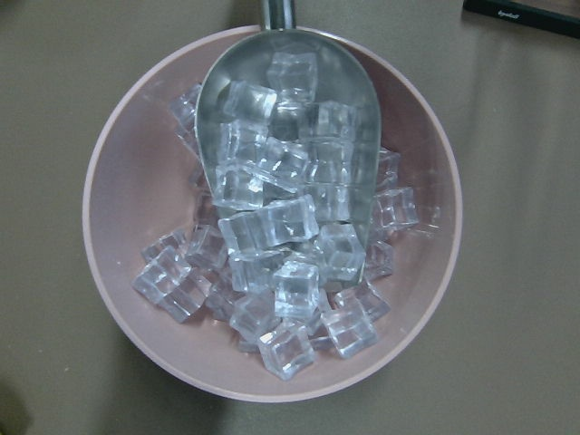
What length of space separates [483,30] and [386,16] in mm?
77

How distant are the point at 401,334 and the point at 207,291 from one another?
0.381ft

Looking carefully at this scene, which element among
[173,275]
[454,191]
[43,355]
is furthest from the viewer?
[43,355]

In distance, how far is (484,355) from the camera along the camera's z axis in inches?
12.34

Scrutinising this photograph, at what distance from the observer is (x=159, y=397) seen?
30.7cm

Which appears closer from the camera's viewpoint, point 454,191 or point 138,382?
point 454,191

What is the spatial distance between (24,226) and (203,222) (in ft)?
0.472

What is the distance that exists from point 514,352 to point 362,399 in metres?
0.119

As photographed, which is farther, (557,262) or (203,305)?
(557,262)

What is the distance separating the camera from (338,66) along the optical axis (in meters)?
0.221

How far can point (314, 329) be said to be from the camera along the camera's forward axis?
0.241 meters

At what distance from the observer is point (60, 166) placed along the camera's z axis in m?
0.317

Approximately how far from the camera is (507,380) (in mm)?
313

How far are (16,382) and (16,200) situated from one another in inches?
5.28

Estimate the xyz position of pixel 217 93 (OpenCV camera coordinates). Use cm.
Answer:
(-4.0, -6.6, 22.5)

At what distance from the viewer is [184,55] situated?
8.92 inches

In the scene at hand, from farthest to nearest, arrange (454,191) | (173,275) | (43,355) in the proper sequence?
(43,355), (173,275), (454,191)

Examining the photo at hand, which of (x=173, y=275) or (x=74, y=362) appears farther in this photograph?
(x=74, y=362)

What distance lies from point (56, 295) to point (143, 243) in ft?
0.336

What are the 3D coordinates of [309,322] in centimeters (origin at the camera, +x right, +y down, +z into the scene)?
(1.0, 6.1, 24.0)

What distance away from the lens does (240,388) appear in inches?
8.58

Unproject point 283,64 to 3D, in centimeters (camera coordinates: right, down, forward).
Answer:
(-0.4, -8.1, 22.5)

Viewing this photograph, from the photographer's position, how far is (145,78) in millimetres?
225
